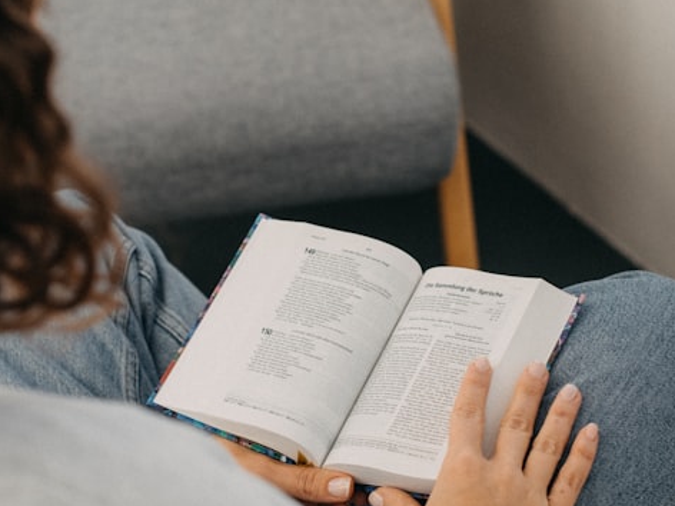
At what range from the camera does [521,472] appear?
34.8 inches

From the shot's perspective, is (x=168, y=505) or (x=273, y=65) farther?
(x=273, y=65)

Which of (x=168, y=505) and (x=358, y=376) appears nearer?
(x=168, y=505)

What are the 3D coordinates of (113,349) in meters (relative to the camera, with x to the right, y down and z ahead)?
(-0.18, 0.08, 1.05)

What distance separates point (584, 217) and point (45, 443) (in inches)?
60.1

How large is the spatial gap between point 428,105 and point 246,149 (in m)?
0.22

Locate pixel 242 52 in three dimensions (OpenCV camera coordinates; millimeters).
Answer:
(-111, -235, 1584)

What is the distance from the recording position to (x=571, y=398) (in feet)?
3.02

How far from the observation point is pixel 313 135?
157 cm

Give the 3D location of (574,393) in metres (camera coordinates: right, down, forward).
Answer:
(0.16, 0.10, 0.92)

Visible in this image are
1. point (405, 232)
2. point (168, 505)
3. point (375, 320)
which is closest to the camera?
point (168, 505)

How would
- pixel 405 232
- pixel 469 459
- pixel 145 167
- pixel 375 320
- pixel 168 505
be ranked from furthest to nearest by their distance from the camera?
pixel 405 232 → pixel 145 167 → pixel 375 320 → pixel 469 459 → pixel 168 505

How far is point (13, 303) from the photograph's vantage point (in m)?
0.51

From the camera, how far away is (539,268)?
185cm

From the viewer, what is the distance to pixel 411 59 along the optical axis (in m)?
1.59

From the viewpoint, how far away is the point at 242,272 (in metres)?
1.10

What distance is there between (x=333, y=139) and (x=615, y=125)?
415mm

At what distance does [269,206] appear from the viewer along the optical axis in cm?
163

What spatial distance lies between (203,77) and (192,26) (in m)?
0.09

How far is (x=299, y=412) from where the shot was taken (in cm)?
100

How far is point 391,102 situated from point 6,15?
114 centimetres

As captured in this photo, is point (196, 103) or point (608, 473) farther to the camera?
point (196, 103)

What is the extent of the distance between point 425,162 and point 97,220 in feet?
3.67
